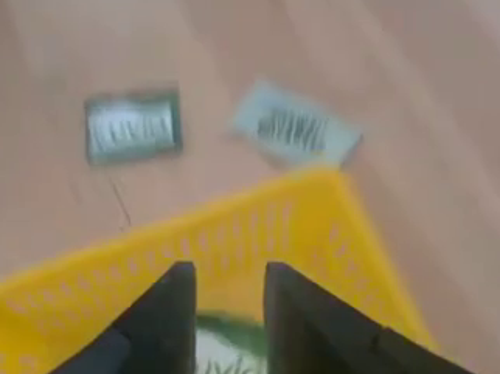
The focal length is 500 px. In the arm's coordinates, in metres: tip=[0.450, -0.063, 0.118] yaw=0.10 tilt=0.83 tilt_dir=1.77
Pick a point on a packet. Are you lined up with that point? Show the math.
Packet: at (224, 370)
Going straight down, the gripper lands at: (234, 372)
Gap right in the picture ≈ -0.004 m
Gap up in the picture ≈ 0.001 m
Picture right, in the arm's axes = (cos(yaw), sin(yaw)) = (cos(0.10), sin(0.10)) = (0.995, 0.100)
Picture up, in the arm's axes = (-sin(yaw), cos(yaw)) = (-0.100, 0.995)
Move = gap right × picture right + gap up × picture up = -0.004 × (0.995, 0.100) + 0.001 × (-0.100, 0.995) = (-0.004, 0.001) m
Goal = tip + move = (0.450, -0.063) + (-0.004, 0.001) = (0.446, -0.062) m
Distance to move = √((-0.004)² + 0.001²) = 0.004 m
Lined up (within 0.02 m)? 0.004 < 0.02, so yes
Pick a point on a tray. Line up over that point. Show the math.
Tray: at (25, 320)
Going straight down, the gripper lands at: (234, 372)
Gap right in the picture ≈ -0.081 m
Gap up in the picture ≈ 0.019 m
Picture right, in the arm's axes = (cos(yaw), sin(yaw)) = (cos(0.10), sin(0.10)) = (0.995, 0.100)
Picture up, in the arm's axes = (-sin(yaw), cos(yaw)) = (-0.100, 0.995)
Move = gap right × picture right + gap up × picture up = -0.081 × (0.995, 0.100) + 0.019 × (-0.100, 0.995) = (-0.082, 0.011) m
Goal = tip + move = (0.450, -0.063) + (-0.082, 0.011) = (0.368, -0.052) m
Distance to move = √((-0.082)² + 0.011²) = 0.083 m
Lined up already (within 0.02 m)? 0.083 ≥ 0.02, so no
